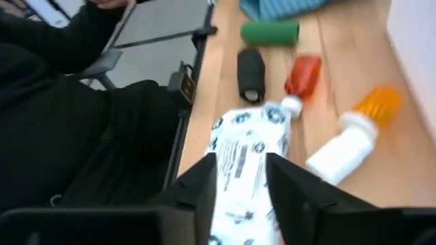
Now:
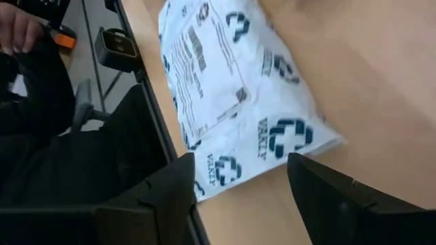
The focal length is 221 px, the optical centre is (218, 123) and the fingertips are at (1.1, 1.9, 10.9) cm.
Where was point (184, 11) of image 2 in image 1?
[249, 134]
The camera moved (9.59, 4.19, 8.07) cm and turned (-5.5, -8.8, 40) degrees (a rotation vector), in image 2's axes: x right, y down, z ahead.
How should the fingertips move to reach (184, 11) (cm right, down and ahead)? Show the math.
In image 1: (249, 134)
Lens distortion: small
With the camera's turn undone = (249, 134) rotated by (5.5, 8.8, -40) degrees = (275, 79)
Parallax in x = 275 - 184 = 91 px
Pixels from centre = 275 - 218 = 57 px
Depth = (focal length * move right - pixels from centre * move ahead) / parallax = (221 * 9.59 - 57 * 8.07) / 91 = (2119.39 - 459.99) / 91 = 1659.4 / 91 = 18.2 cm
Right of the camera = (x - centre x) * depth / focal length = (184 - 218) * 18.2 / 221 = -2.8 cm
Down from the camera = (y - centre y) * depth / focal length = (11 - 123) * 18.2 / 221 = -9.2 cm
From the fingertips = (right, down, depth) - fingertips = (-2.8, -9.2, 18.2) - (1.1, 1.9, 10.9) = (-3.9, -11.1, 7.3) cm
Between the fingers? no
